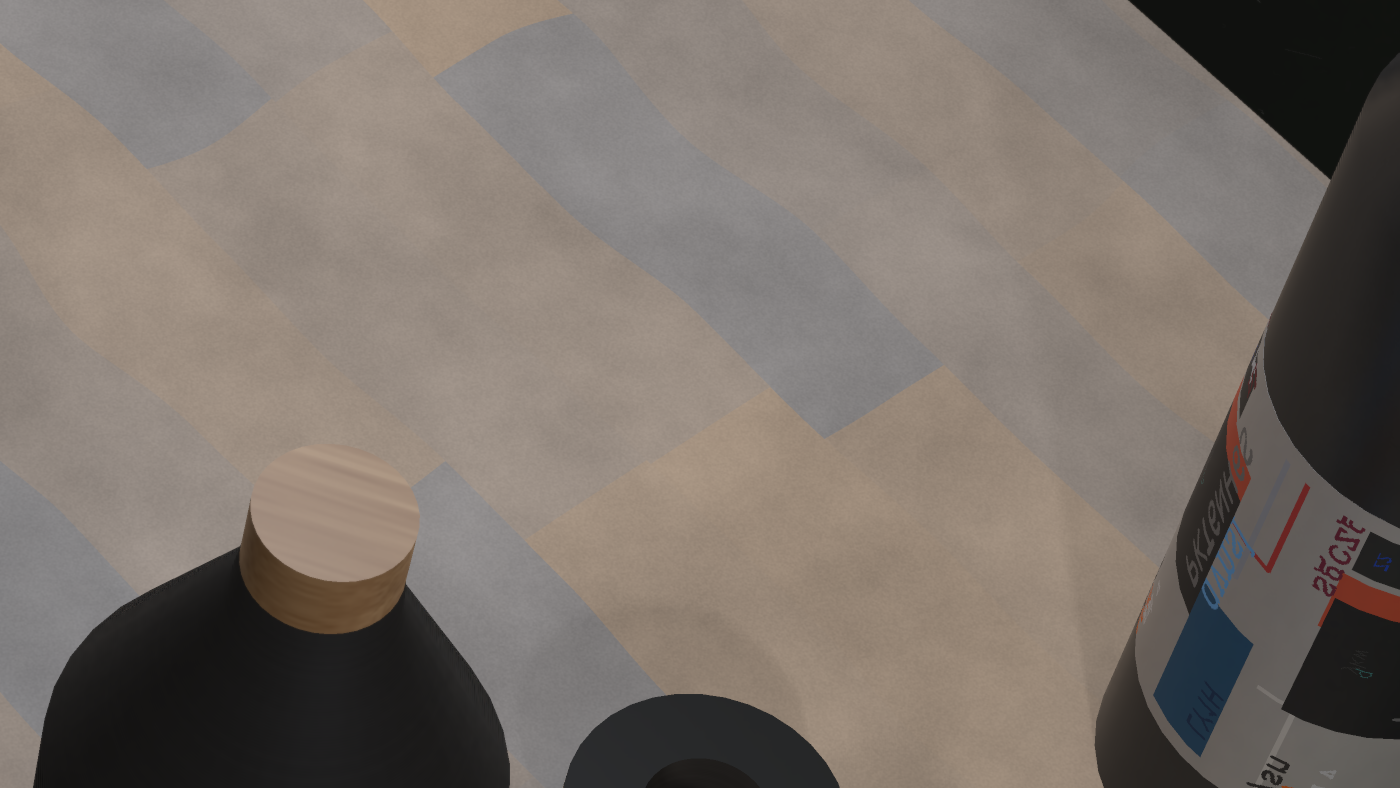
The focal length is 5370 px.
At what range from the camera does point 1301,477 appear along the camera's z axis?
1202 millimetres

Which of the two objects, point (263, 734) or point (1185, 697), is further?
point (1185, 697)

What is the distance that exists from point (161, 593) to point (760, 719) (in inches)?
12.85

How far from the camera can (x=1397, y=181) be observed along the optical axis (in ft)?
3.741

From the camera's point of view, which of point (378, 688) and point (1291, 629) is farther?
point (1291, 629)

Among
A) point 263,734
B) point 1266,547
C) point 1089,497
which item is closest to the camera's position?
point 263,734

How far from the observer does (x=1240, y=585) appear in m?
1.238

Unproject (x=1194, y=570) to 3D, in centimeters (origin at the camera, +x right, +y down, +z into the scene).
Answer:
(11.6, 4.1, 125.7)

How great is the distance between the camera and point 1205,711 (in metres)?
1.270

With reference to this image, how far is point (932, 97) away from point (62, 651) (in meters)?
0.306

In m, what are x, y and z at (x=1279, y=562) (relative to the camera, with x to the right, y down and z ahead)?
(0.132, 0.038, 1.221)

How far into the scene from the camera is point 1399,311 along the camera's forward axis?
1149mm

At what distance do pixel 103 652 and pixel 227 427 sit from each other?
35.1 cm

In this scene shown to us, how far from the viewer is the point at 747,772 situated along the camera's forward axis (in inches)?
50.56

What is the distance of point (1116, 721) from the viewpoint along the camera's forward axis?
131.4 centimetres

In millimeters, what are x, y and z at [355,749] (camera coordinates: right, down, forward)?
(-62, 64, 963)

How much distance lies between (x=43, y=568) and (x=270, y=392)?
0.081 meters

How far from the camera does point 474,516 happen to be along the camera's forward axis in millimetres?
1339

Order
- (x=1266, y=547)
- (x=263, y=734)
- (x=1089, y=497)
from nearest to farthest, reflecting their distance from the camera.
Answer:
(x=263, y=734) → (x=1266, y=547) → (x=1089, y=497)

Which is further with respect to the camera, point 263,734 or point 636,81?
point 636,81

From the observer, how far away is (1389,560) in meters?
1.200

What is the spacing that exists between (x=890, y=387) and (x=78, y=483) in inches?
8.45

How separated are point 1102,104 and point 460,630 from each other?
0.263 metres
